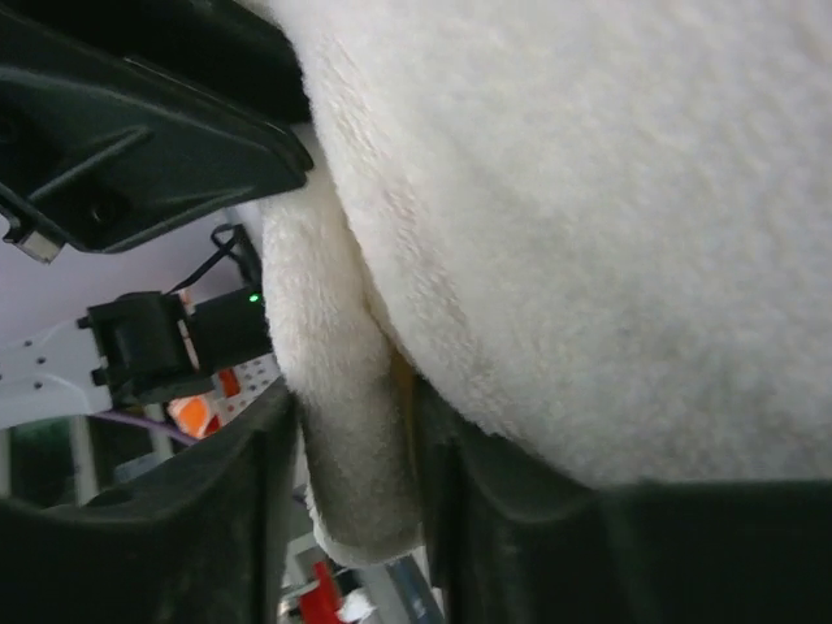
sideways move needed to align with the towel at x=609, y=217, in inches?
right 1.3

